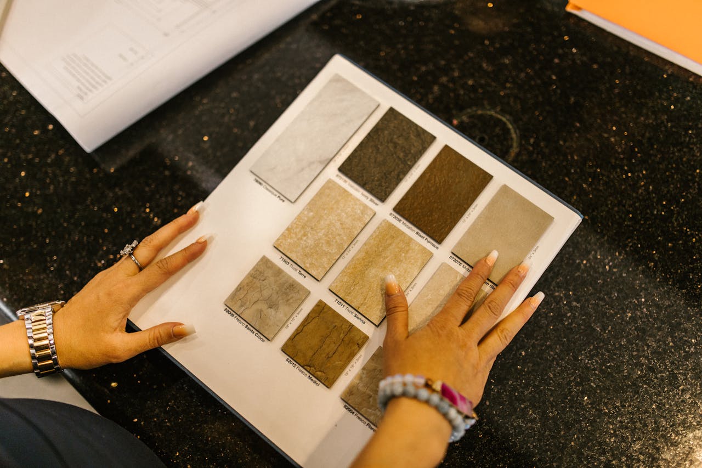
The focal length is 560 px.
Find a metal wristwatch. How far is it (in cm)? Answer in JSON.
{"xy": [41, 337], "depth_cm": 44.2}
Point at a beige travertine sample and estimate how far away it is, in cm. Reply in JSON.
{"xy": [377, 268], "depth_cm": 45.2}
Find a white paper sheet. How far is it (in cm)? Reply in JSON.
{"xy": [258, 232], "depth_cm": 46.8}
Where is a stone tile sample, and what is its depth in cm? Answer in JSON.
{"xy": [315, 137], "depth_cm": 48.2}
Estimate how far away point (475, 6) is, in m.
0.517
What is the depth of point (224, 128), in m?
0.508
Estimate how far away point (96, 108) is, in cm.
48.8
